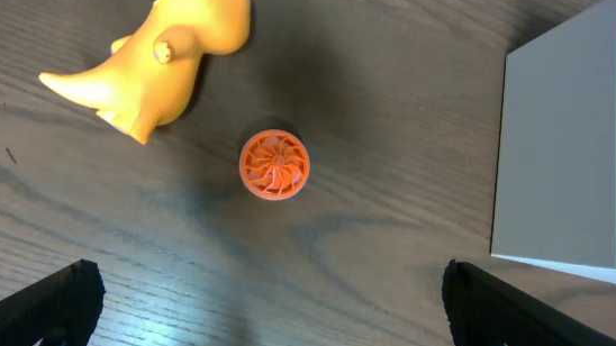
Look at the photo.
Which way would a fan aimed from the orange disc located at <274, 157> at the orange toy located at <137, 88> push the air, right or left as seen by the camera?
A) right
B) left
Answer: B
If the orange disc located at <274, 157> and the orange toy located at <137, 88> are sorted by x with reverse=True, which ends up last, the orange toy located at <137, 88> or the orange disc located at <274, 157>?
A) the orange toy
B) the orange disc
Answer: A
